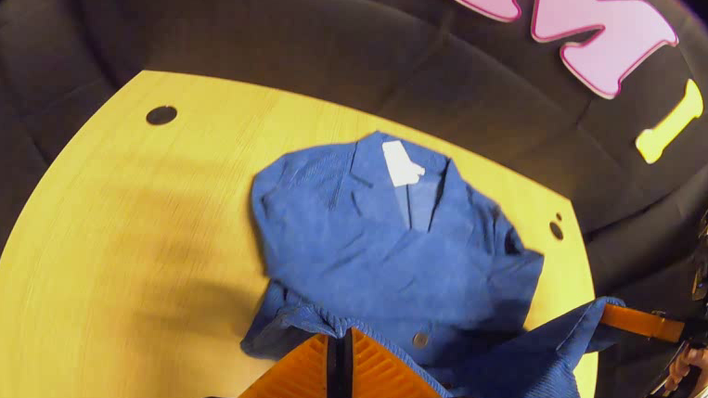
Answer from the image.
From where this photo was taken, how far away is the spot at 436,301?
356 millimeters.
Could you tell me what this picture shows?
A blue jacket is being folded on a light wooden table by orange grippers, with a dark cloth backdrop behind it.
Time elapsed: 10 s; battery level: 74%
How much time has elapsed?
10 seconds
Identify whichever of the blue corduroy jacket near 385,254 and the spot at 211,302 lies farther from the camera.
The blue corduroy jacket near 385,254.
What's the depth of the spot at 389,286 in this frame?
354 millimeters.
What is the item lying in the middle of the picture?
A blue jacket
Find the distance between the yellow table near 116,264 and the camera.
274 millimeters.
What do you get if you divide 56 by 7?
8
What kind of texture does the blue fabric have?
It has a fine ribbed texture, like corduroy.
